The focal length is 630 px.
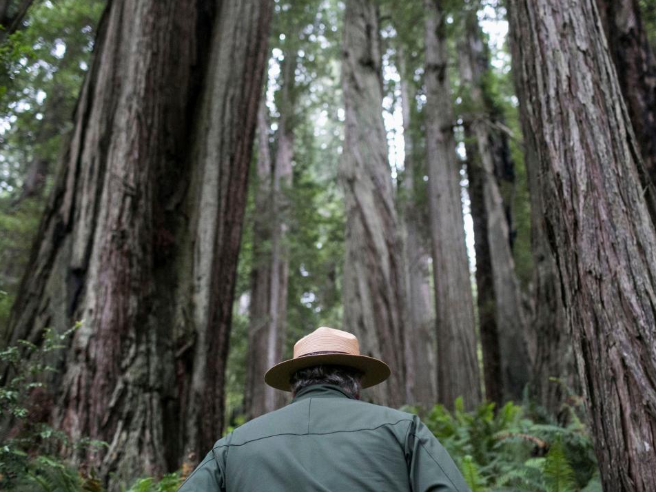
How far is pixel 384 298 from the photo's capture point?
7925mm

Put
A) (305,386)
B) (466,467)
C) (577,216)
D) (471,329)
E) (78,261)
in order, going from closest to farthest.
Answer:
(305,386)
(577,216)
(466,467)
(78,261)
(471,329)

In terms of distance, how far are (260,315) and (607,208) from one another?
46.5 feet

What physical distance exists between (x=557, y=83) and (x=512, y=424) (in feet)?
13.1

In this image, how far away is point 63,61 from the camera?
1357 cm

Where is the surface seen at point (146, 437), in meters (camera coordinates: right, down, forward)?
(-1.55, 1.64, 5.35)

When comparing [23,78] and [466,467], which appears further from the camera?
[23,78]

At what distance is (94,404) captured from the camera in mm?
5139

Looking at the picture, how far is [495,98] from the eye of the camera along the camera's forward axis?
15675mm

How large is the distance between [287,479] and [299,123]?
19372 millimetres

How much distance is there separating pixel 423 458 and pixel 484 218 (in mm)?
13260

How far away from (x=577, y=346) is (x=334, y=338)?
1.52 meters

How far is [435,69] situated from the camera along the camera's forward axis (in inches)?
546

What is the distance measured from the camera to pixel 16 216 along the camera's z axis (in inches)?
478

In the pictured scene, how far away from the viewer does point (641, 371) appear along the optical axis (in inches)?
126

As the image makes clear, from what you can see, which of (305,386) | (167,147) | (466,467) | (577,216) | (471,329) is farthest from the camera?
(471,329)

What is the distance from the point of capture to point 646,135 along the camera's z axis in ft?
20.7

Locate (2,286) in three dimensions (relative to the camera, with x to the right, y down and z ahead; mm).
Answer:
(-5416, 671, 10443)

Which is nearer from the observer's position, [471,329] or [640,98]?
[640,98]

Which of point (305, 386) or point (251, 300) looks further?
point (251, 300)

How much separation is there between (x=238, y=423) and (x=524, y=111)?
7.63m

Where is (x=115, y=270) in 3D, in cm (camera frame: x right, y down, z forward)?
(-192, 22, 566)

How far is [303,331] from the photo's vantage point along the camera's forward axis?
2269cm
